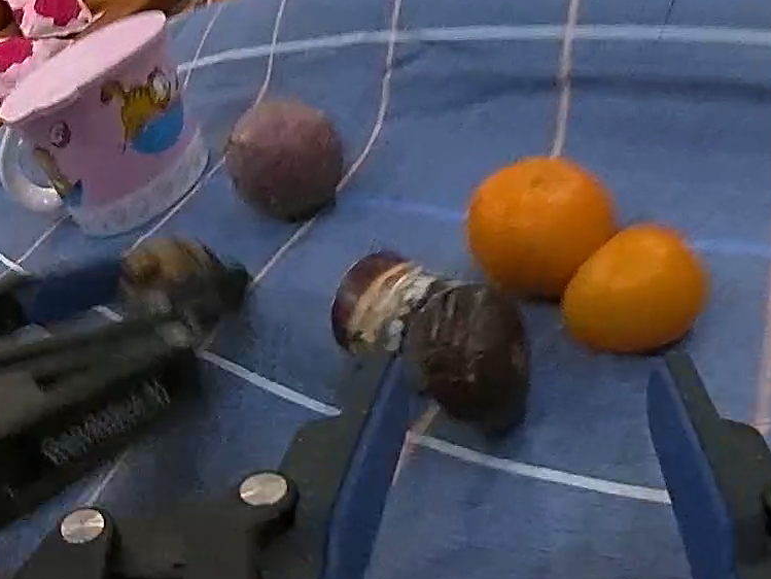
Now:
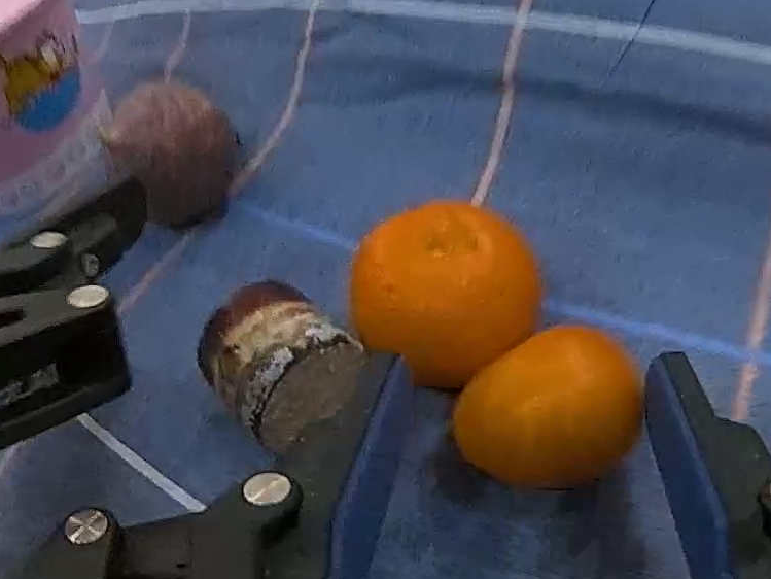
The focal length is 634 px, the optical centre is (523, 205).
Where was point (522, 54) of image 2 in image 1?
[573, 58]
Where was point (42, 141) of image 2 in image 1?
[155, 163]
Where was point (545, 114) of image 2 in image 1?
[594, 102]
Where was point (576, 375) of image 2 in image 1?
[654, 251]
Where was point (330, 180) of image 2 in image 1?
[425, 171]
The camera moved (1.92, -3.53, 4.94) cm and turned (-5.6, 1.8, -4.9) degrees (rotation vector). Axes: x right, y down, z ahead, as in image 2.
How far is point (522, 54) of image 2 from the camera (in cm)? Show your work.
Match in image 1: (573, 58)
Lens distortion: small
Corrected for the turn = (573, 58) rotated by (5.6, -1.8, 4.9) degrees = (569, -4)
Parallax in y = -4 - 54 = -58 px
Pixels from centre = -4 - 205 = -209 px
Depth = (focal length * move down - pixels from centre * move ahead) / parallax = (634 * (-3.53) - (-209) * 4.94) / (-58) = (-2238.02 - (-1032.46)) / (-58) = -1205.56 / (-58) = 20.8 cm
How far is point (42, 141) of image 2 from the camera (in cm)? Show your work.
Match in image 1: (155, 163)
Lens distortion: too large to triangulate
Depth by eye ≈ 21.2 cm
